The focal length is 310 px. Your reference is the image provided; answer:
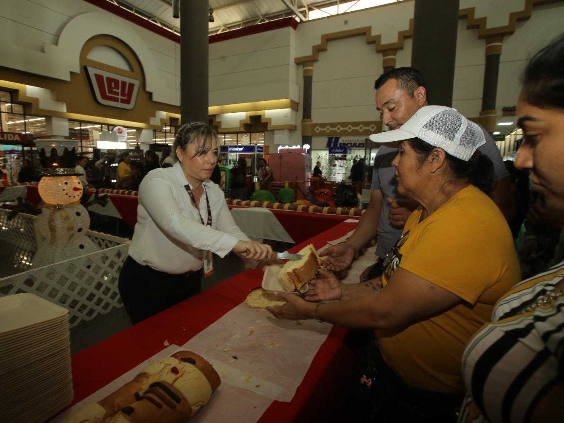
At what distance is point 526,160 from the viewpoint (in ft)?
2.50

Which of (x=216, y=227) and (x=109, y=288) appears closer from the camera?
(x=216, y=227)

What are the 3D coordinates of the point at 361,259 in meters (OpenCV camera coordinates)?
(0.68, 0.41, 2.65)

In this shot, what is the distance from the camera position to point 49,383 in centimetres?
83

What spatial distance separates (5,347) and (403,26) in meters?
17.0

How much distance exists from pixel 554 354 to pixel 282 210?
4.38 metres

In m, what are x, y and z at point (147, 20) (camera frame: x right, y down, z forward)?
(-7.02, -9.91, 15.76)

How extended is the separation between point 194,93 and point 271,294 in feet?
21.0

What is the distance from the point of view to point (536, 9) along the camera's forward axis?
12.1m

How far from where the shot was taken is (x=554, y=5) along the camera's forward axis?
38.7ft

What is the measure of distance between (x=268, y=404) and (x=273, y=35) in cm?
1848

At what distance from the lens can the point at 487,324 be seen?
72 centimetres

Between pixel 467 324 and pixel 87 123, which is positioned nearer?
pixel 467 324

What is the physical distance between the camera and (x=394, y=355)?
1.16m

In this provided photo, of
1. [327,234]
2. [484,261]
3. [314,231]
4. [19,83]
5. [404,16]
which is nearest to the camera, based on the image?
[484,261]

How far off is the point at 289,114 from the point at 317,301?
16.1 metres

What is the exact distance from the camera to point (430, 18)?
4.63 meters

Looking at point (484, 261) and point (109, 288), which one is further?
point (109, 288)

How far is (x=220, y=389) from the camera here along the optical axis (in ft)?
3.28

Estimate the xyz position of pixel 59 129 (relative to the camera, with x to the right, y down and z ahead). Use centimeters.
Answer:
(-930, -342, 1260)

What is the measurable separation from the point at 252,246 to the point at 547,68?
1284 millimetres

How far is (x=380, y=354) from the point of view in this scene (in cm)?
128

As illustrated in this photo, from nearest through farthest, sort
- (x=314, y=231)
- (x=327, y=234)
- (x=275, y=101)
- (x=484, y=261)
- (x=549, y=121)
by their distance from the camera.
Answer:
(x=549, y=121) < (x=484, y=261) < (x=327, y=234) < (x=314, y=231) < (x=275, y=101)
